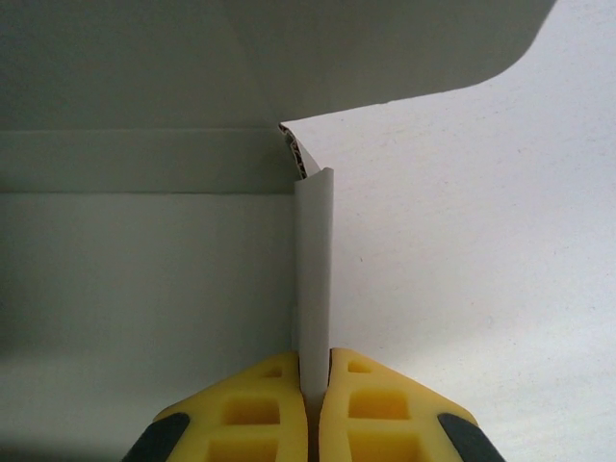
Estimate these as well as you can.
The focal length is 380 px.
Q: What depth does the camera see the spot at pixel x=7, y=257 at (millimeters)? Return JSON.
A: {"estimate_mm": 127}
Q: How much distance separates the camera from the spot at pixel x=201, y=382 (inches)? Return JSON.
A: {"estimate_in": 4.8}
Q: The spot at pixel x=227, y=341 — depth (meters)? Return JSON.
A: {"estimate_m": 0.122}
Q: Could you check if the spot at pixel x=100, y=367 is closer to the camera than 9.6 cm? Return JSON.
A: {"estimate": false}
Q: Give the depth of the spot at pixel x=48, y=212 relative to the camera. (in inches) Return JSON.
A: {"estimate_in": 5.0}
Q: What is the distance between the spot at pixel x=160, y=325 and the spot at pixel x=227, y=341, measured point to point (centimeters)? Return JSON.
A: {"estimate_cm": 2.3}
